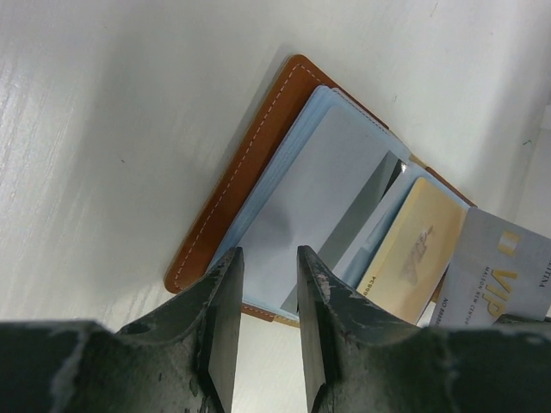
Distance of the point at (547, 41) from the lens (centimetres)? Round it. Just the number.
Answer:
22
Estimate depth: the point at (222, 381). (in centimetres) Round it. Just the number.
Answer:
9
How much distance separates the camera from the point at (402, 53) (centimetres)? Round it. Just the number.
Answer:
17
